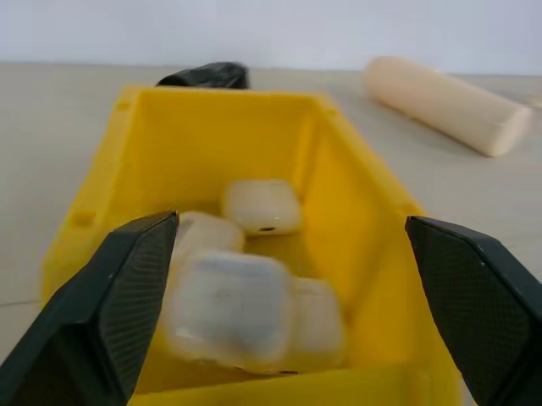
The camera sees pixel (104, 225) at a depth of 5 inches.
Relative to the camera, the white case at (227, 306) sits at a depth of 6 inches.
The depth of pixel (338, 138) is 7 inches.
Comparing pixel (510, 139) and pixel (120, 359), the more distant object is pixel (510, 139).
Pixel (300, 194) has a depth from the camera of 9 inches.
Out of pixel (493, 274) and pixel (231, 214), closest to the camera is pixel (493, 274).
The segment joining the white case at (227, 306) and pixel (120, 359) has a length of 3 inches.
